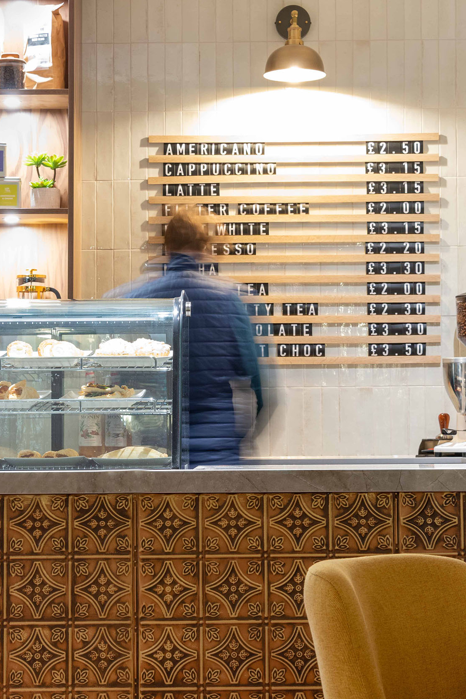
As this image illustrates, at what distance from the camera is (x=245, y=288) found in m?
5.30

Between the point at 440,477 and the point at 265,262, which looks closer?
the point at 440,477

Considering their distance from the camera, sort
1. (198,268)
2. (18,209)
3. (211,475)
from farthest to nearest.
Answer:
(18,209), (198,268), (211,475)

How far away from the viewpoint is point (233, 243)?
5314 millimetres

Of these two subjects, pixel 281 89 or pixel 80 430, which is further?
pixel 281 89

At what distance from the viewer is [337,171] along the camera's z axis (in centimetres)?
538

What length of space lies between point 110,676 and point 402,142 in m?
3.38

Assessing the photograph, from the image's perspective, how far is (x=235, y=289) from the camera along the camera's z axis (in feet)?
12.1

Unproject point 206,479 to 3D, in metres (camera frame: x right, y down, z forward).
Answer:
(-0.06, 0.32, 2.72)

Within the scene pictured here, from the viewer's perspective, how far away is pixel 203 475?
2726 mm

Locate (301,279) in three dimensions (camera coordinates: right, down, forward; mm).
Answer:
(328, -335, 5315)

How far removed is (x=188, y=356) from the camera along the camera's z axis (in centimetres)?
307

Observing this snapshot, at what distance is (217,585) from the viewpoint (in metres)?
2.75

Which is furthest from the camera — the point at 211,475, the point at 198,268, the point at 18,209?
the point at 18,209

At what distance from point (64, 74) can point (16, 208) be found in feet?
2.15

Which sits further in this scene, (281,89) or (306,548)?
(281,89)

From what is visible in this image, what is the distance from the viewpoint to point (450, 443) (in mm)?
3953

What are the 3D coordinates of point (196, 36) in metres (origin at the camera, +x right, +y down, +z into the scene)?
(-0.18, -1.53, 5.39)

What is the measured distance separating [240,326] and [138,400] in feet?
2.45

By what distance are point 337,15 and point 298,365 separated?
67.9 inches

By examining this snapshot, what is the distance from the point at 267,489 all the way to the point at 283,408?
2.59 m

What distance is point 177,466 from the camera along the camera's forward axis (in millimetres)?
2797

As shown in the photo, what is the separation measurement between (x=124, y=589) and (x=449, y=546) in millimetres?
817
